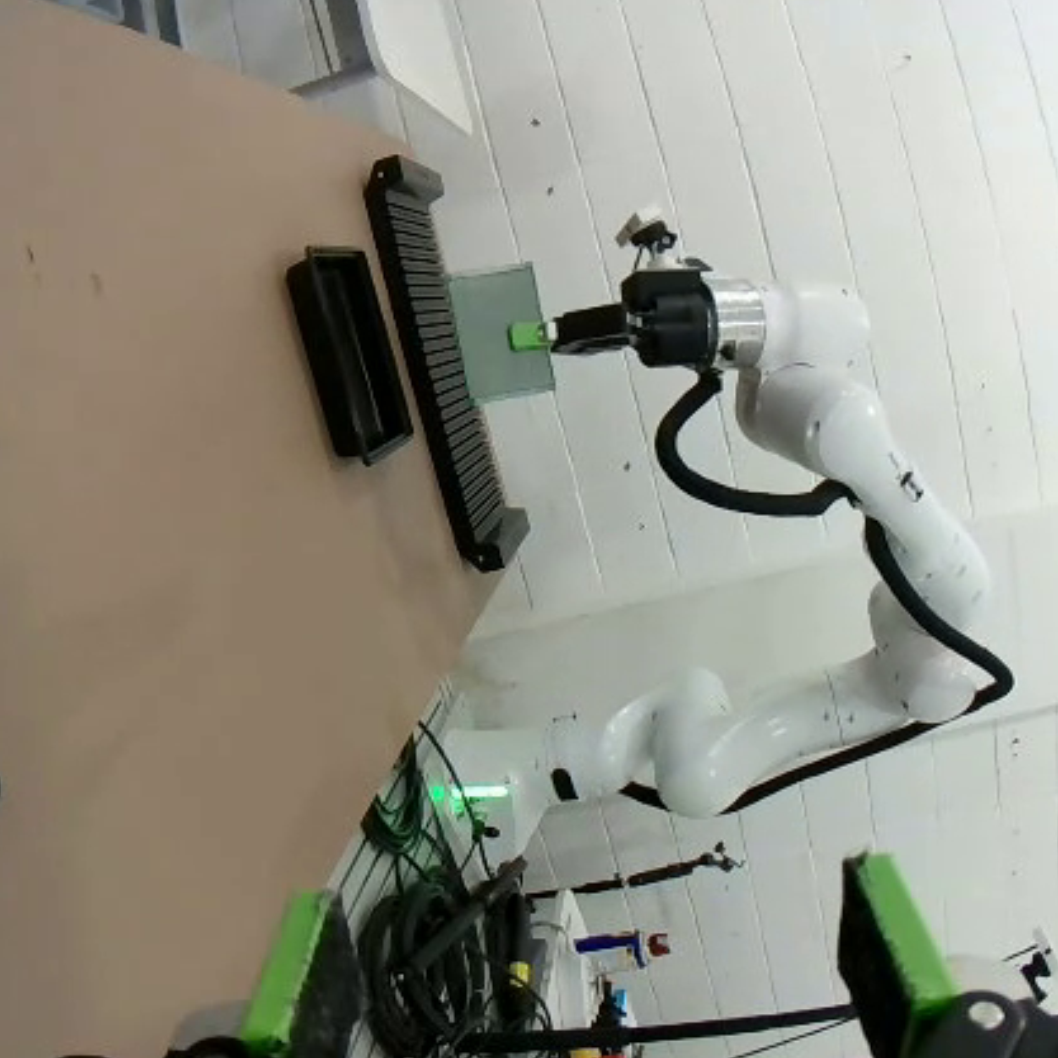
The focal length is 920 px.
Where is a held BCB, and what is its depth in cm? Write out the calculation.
Pixel: (485, 331)
Endpoints: (490, 269), (514, 396)
Span in pixels = sqrt((514 - 490)**2 + (396 - 269)**2) = 129 px
Real span ~ 11.9 cm
Depth = focal length * real span / span in pixels = 920 * 11.9 / 129 = 84.9 cm
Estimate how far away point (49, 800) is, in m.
0.343
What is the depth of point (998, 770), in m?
2.466
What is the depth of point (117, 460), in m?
0.438
